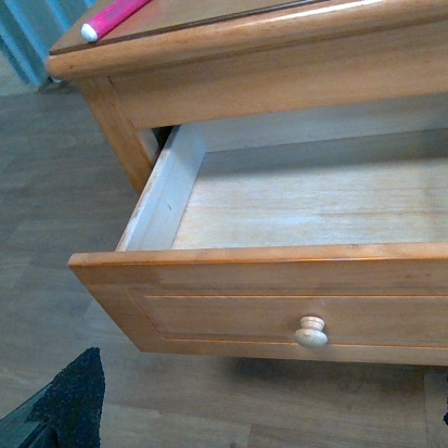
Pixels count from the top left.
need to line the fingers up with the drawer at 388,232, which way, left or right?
Right.

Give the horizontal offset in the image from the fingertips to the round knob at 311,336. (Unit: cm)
5 centimeters to the right.

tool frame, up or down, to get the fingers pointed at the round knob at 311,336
Down.

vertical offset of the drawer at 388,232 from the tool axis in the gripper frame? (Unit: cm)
11 centimeters down.

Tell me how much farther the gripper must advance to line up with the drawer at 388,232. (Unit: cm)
Approx. 29 centimeters.

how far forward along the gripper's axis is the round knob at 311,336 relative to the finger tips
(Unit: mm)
Approx. 170 millimeters.

